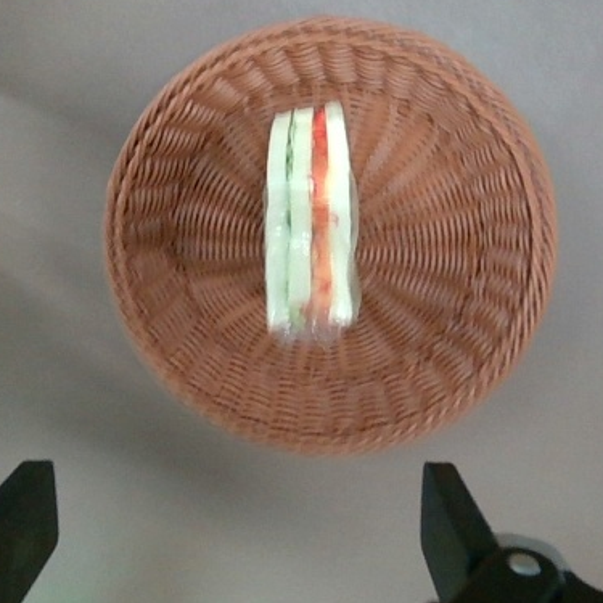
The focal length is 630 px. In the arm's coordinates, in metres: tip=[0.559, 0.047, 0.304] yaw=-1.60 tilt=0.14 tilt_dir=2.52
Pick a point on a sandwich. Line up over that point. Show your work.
Sandwich: at (311, 221)
Spot straight below the gripper: (293, 267)
Error right in the picture: about 0.008 m
Error up in the picture: about 0.022 m
Picture right, in the arm's axes = (cos(yaw), sin(yaw)) = (cos(-1.60), sin(-1.60)) = (-0.029, -1.000)
Picture up, in the arm's axes = (-sin(yaw), cos(yaw)) = (1.000, -0.029)
Move = error right * picture right + error up * picture up = 0.008 * (-0.029, -1.000) + 0.022 * (1.000, -0.029) = (0.022, -0.009) m
New position = tip + move = (0.559, 0.047) + (0.022, -0.009) = (0.581, 0.038) m
Length of the move = sqrt(0.022^2 + (-0.009)^2) = 0.024 m
Already lined up (within 0.02 m)? 0.024 >= 0.02, so no
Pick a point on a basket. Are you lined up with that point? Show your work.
Basket: at (481, 280)
Spot straight below the gripper: (293, 267)
Error right in the picture: about 0.126 m
Error up in the picture: about -0.036 m
Picture right, in the arm's axes = (cos(yaw), sin(yaw)) = (cos(-1.60), sin(-1.60)) = (-0.029, -1.000)
Picture up, in the arm's axes = (-sin(yaw), cos(yaw)) = (1.000, -0.029)
Move = error right * picture right + error up * picture up = 0.126 * (-0.029, -1.000) + (-0.036) * (1.000, -0.029) = (-0.040, -0.125) m
New position = tip + move = (0.559, 0.047) + (-0.040, -0.125) = (0.519, -0.078) m
Length of the move = sqrt((-0.040)^2 + (-0.125)^2) = 0.131 m
Lined up (within 0.02 m)? 0.131 >= 0.02, so no
